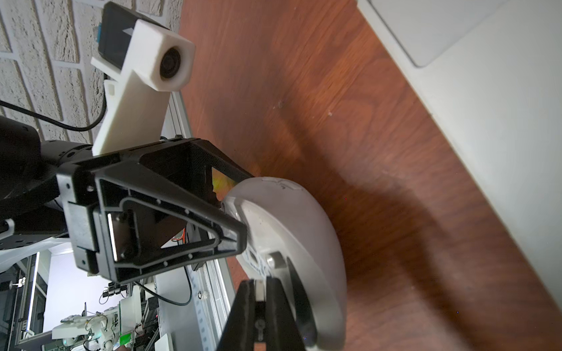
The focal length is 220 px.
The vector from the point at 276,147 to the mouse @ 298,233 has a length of 0.081 m.
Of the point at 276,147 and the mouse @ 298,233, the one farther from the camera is the point at 276,147.
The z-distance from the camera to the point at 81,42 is 0.370 m.
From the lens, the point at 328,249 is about 0.100 m away.
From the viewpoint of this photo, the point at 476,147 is 0.076 m away.
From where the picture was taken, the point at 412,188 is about 0.096 m away.
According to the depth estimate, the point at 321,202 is 0.136 m from the camera.
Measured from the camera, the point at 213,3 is 0.234 m away.
